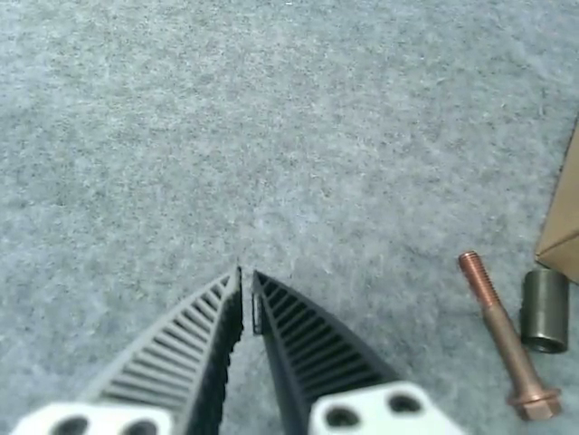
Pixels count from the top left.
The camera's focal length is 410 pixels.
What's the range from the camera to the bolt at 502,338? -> 17.4 cm
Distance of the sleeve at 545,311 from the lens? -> 17.5 cm
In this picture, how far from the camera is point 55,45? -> 23.1 cm
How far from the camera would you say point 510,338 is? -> 17.3 cm
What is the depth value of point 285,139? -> 22.0 cm
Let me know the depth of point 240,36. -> 24.9 cm
